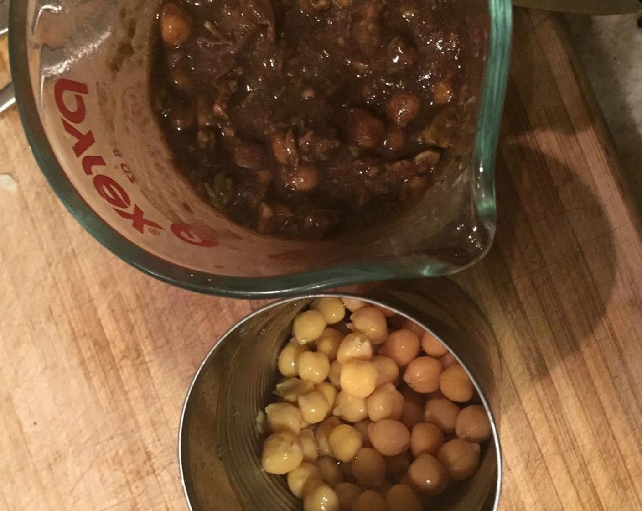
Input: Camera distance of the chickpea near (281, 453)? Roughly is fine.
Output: Approximately 261 millimeters.
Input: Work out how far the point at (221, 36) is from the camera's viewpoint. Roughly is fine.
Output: Approximately 239 millimeters.
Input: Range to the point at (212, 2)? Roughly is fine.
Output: Approximately 241 millimeters.
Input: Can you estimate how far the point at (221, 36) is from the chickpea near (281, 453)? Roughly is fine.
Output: Approximately 106 millimeters.
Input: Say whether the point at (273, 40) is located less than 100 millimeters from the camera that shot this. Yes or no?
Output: No.
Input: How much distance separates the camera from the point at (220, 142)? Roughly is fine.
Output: Approximately 238 millimeters.
